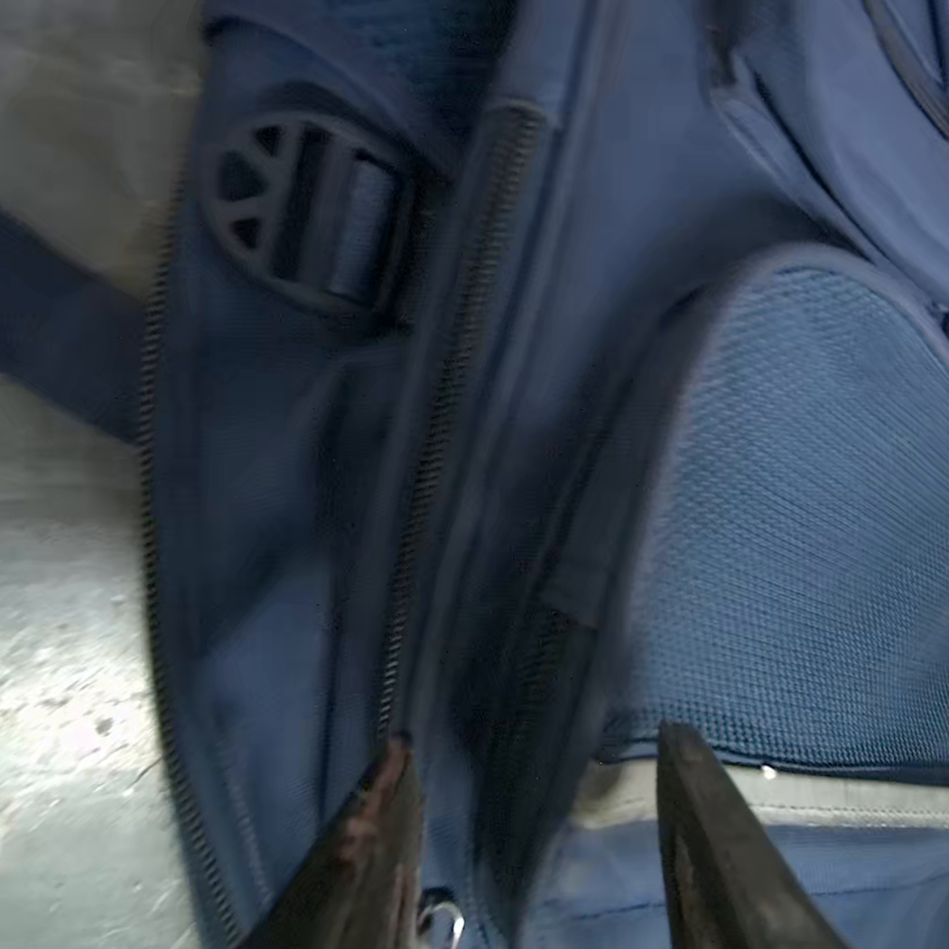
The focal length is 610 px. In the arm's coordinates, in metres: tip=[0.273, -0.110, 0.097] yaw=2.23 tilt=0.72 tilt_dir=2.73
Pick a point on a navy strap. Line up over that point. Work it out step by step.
Navy strap: at (71, 336)
Going straight down, the gripper lands at: (469, 714)
Offset right in the image: about -0.051 m
Offset up in the image: about 0.063 m
Image right, in the arm's axes = (cos(yaw), sin(yaw)) = (cos(2.23), sin(2.23)) = (-0.612, 0.790)
Image up, in the arm's axes = (-sin(yaw), cos(yaw)) = (-0.790, -0.612)
Move = offset right * image right + offset up * image up = -0.051 * (-0.612, 0.790) + 0.063 * (-0.790, -0.612) = (-0.019, -0.079) m
Goal = tip + move = (0.273, -0.110) + (-0.019, -0.079) = (0.254, -0.189) m
Length of the move = sqrt((-0.019)^2 + (-0.079)^2) = 0.081 m
Lined up before moving (within 0.02 m)? 0.081 >= 0.02, so no
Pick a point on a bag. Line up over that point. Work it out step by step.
Bag: at (674, 513)
Going straight down, the gripper lands at: (469, 714)
Offset right in the image: about 0.031 m
Offset up in the image: about 0.035 m
Image right, in the arm's axes = (cos(yaw), sin(yaw)) = (cos(2.23), sin(2.23)) = (-0.612, 0.790)
Image up, in the arm's axes = (-sin(yaw), cos(yaw)) = (-0.790, -0.612)
Move = offset right * image right + offset up * image up = 0.031 * (-0.612, 0.790) + 0.035 * (-0.790, -0.612) = (-0.047, 0.003) m
Goal = tip + move = (0.273, -0.110) + (-0.047, 0.003) = (0.226, -0.107) m
Length of the move = sqrt((-0.047)^2 + 0.003^2) = 0.047 m
Lined up before moving (within 0.02 m)? 0.047 >= 0.02, so no
